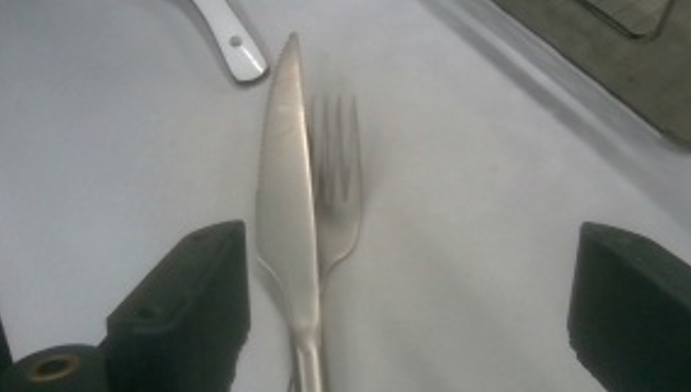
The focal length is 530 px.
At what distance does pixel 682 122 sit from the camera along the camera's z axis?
188mm

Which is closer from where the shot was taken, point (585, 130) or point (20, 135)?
point (585, 130)

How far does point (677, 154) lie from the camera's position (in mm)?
196

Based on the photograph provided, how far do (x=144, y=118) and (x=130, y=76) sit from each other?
1.15 inches

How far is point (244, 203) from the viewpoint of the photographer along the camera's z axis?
0.212 meters

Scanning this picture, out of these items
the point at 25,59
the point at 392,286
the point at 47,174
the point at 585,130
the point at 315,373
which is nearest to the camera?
the point at 315,373

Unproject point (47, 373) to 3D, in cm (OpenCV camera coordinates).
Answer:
(-3.6, 2.1, 6.3)

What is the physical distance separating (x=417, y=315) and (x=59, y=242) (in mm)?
145

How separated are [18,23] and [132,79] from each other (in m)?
0.087

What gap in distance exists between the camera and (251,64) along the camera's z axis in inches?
9.66

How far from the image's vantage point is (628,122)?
206 mm

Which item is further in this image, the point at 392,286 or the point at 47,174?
the point at 47,174

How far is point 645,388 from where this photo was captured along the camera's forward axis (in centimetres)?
7.8

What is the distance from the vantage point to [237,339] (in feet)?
0.304

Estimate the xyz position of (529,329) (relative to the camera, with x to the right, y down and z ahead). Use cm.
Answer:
(6.1, 4.4, 17.1)

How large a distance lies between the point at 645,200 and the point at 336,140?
12.0 centimetres

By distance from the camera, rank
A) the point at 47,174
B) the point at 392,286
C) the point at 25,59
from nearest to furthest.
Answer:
the point at 392,286 → the point at 47,174 → the point at 25,59

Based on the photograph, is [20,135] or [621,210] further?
[20,135]

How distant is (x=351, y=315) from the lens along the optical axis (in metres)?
0.182

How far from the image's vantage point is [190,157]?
8.94 inches

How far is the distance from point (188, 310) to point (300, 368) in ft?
0.326

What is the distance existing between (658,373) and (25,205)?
0.236 m

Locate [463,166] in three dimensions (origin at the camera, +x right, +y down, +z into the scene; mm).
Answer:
(46, -11, 207)
